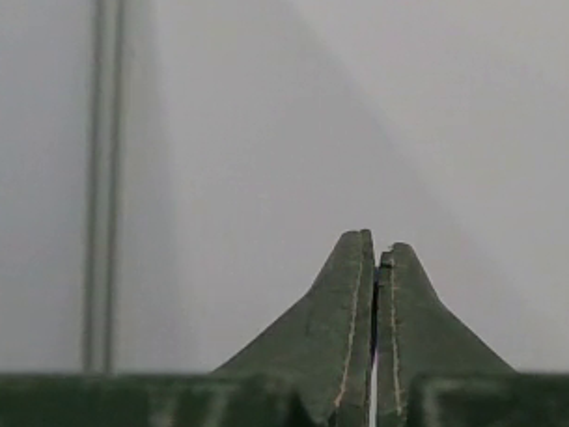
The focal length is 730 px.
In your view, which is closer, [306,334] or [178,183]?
[306,334]

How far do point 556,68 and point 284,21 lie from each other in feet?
0.84

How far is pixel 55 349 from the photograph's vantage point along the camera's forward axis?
0.84 m

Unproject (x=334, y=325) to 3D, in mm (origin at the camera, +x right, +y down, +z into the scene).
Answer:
(7, 15, 98)

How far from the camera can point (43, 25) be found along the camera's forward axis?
2.464 ft

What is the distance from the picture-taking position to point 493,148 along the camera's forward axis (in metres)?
0.54

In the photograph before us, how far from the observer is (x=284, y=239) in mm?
683

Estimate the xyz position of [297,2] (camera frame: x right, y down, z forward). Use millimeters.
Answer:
(12, -187, 642)

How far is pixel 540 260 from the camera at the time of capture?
1.721 ft

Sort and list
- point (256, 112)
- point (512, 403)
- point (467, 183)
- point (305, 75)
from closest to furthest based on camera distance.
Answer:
1. point (512, 403)
2. point (467, 183)
3. point (305, 75)
4. point (256, 112)

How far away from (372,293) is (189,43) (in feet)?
2.15

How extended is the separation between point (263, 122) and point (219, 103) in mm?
59

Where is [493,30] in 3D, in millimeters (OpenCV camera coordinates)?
(157, -137, 527)

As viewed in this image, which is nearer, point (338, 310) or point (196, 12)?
point (338, 310)

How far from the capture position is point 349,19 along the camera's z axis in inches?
23.99

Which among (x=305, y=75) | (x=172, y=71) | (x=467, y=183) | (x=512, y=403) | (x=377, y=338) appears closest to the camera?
(x=512, y=403)

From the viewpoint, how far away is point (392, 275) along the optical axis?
121mm

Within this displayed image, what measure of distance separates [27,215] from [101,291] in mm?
120

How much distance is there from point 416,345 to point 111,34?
2.424ft

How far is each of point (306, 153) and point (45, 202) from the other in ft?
0.99

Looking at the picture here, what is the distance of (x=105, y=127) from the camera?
79.9 cm

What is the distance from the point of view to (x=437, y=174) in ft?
1.88
